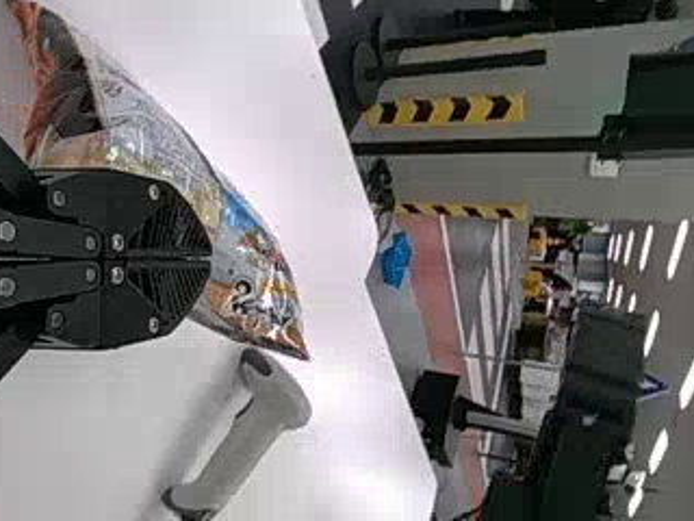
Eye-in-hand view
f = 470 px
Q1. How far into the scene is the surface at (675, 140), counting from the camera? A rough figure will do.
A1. around 130 cm

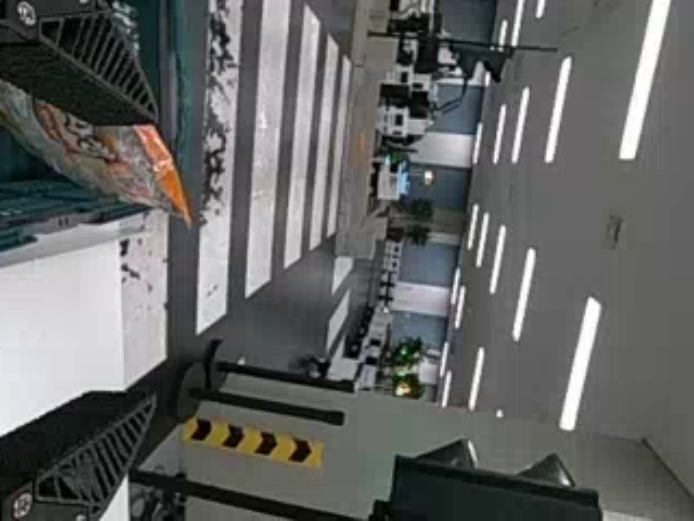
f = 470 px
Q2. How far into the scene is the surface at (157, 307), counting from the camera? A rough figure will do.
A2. around 216 cm

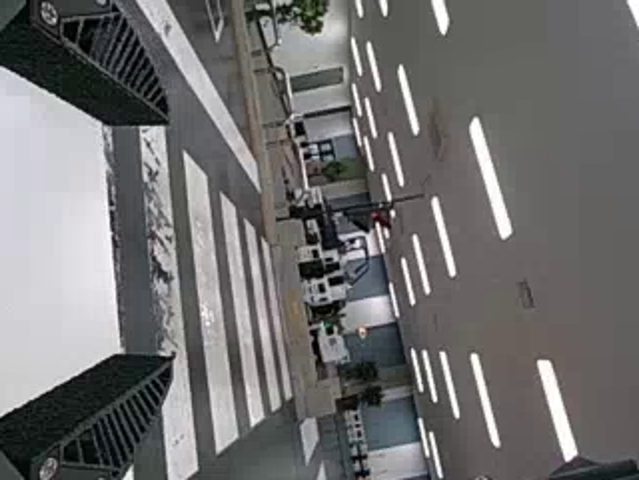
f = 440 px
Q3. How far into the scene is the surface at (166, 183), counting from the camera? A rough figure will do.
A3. around 296 cm

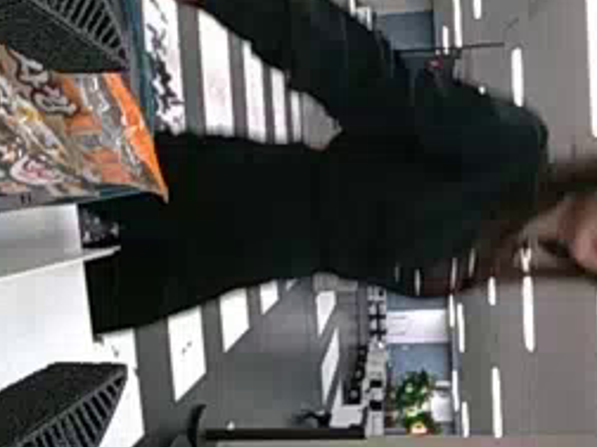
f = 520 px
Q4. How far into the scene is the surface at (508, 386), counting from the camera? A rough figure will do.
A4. around 749 cm

